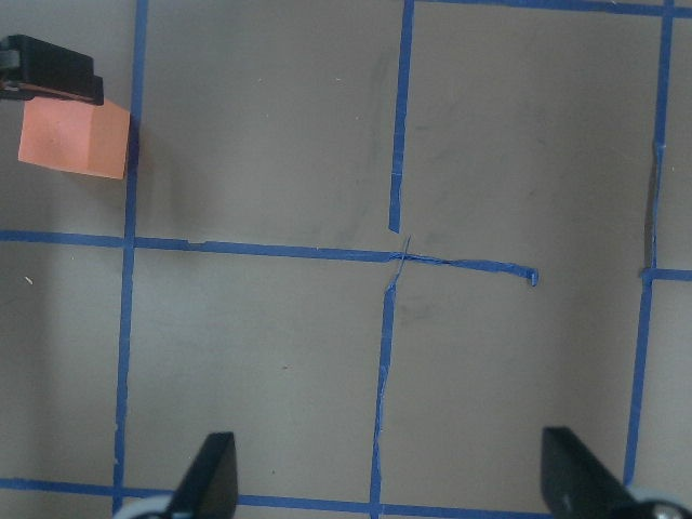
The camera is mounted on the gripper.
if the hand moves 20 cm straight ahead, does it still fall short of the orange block Yes
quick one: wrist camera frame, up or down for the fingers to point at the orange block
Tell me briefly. Up from the camera's view.
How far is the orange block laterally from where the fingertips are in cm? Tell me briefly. 23.6 cm left.
